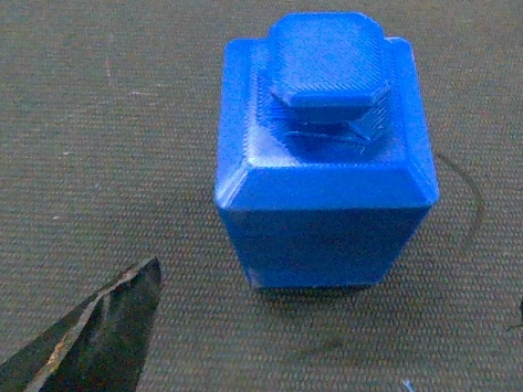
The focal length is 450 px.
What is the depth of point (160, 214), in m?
0.166
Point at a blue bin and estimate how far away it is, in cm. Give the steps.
Location: (327, 187)
Opposite edges: (218, 152), (429, 147)
Apparent size = sqrt((429 - 218)^2 + (152 - 147)^2) = 211 px
Real size ≈ 4.5 cm
Depth = focal length * real size / apparent size = 450 * 4.5 / 211 = 9.6 cm
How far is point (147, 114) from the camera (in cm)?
18.7
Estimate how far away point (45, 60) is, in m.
0.200
